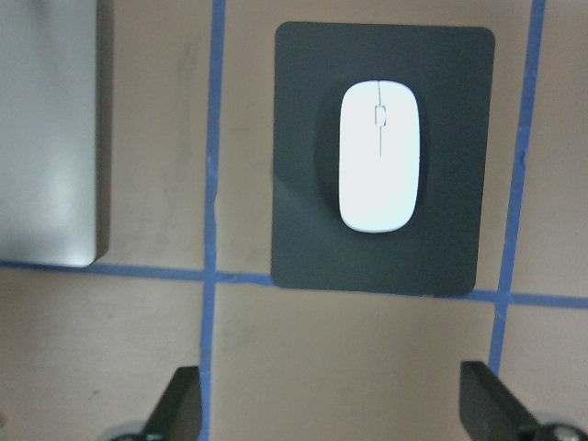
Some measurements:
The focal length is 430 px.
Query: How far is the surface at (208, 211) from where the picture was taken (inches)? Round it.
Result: 13 inches.
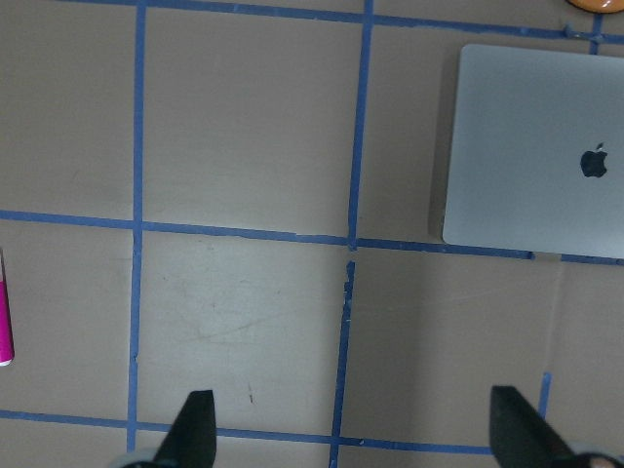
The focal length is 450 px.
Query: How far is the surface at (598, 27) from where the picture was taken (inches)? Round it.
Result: 19 inches.
